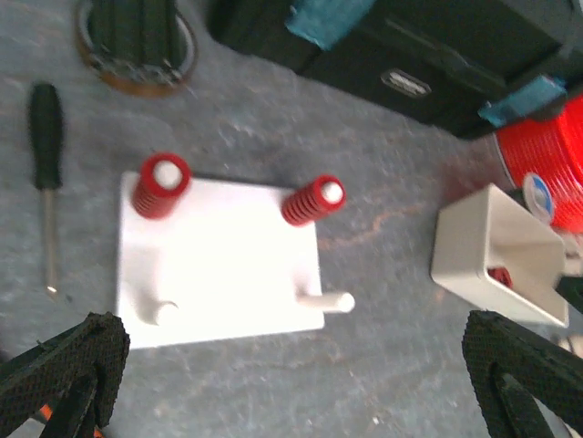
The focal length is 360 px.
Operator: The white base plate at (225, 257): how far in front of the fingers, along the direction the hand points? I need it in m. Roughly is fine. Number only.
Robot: 0.16
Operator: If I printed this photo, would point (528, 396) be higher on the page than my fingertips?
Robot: no
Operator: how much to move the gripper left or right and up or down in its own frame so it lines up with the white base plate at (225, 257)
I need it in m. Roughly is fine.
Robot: 0.07 to the left, then 0.07 down
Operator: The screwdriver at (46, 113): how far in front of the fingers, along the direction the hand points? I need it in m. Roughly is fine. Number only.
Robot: 0.16
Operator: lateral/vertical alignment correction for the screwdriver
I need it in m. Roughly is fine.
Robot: 0.18 to the left, then 0.04 up
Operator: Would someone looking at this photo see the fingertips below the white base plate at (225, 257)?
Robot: yes
